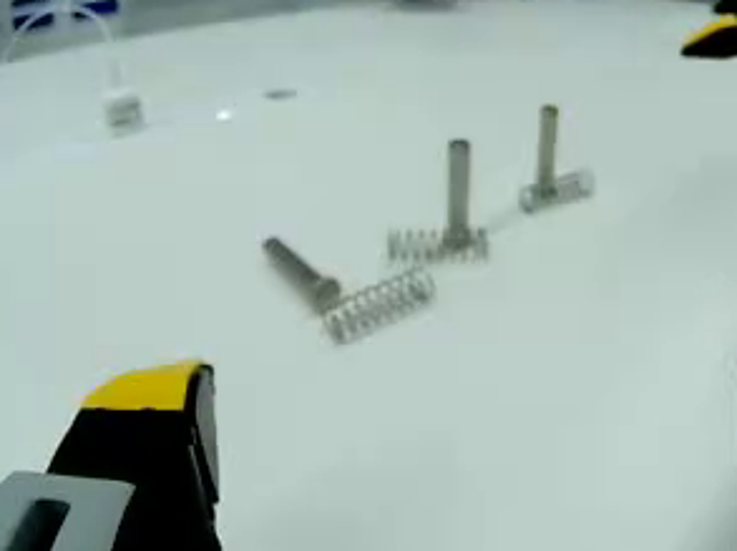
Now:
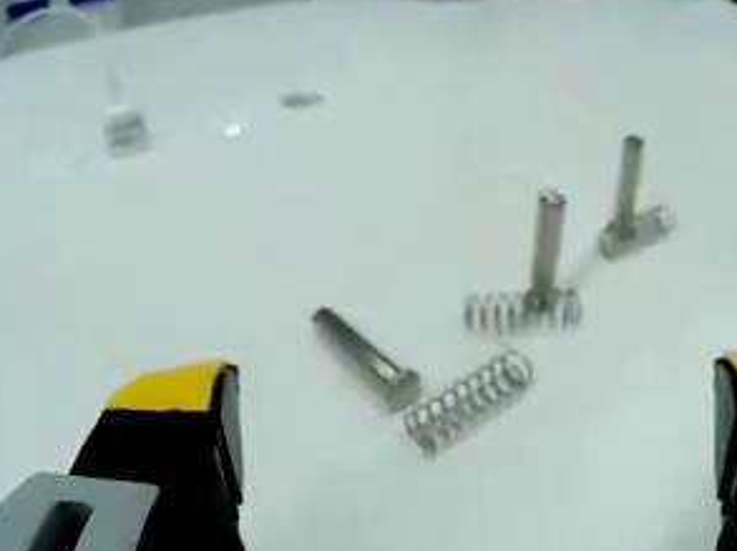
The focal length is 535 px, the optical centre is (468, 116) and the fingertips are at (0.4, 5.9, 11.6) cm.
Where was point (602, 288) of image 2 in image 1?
[520, 235]
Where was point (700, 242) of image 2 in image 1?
[619, 203]
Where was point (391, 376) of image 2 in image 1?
[317, 285]
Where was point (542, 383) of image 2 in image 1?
[446, 299]
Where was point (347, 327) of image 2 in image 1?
[290, 252]
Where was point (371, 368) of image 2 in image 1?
[305, 283]
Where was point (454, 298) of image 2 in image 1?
[383, 233]
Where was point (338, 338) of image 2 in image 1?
[282, 260]
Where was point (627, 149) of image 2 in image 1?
[544, 117]
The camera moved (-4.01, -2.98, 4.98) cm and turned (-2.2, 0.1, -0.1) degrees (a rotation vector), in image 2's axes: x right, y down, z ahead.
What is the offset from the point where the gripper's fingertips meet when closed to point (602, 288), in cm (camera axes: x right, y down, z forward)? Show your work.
Same point in image 1: (520, 235)
Lens distortion: too large to triangulate
Depth by eye: about 24.8 cm
Right of the camera: about 6.6 cm
Down from the camera: about 8.4 cm
Offset = (right, down, depth) - fingertips = (6.6, 8.4, 24.8) - (0.4, 5.9, 11.6) = (6.2, 2.5, 13.2) cm
Between the fingers? no
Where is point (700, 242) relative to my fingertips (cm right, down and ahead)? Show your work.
Same point in image 1: (619, 203)
Lens distortion: too large to triangulate
Depth by eye: about 28.3 cm
Right of the camera: about 13.4 cm
Down from the camera: about 7.3 cm
Offset = (right, down, depth) - fingertips = (13.4, 7.3, 28.3) - (0.4, 5.9, 11.6) = (13.0, 1.4, 16.7) cm
Between the fingers? no
